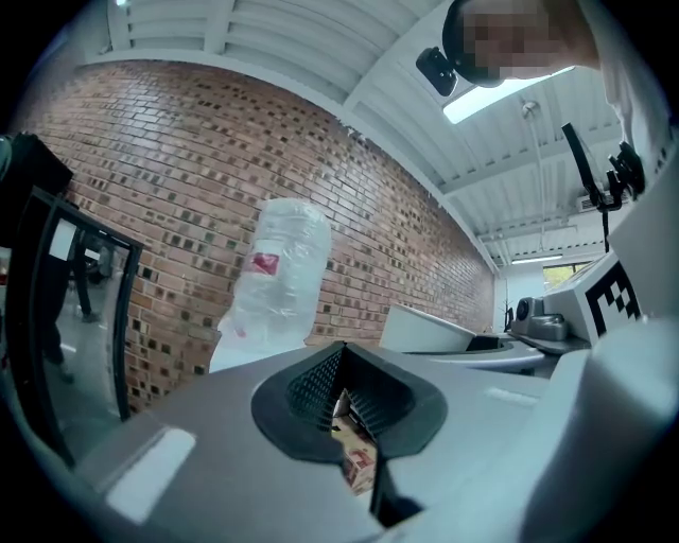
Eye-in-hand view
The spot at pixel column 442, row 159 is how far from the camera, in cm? 153.1 cm
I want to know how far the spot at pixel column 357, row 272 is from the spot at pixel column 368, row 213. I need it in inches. 16.7 in
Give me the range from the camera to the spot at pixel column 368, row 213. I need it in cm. 105.9 cm
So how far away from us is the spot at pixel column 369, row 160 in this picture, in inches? 44.3 in
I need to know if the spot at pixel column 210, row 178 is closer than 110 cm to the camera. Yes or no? yes
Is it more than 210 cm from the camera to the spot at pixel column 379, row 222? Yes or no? no
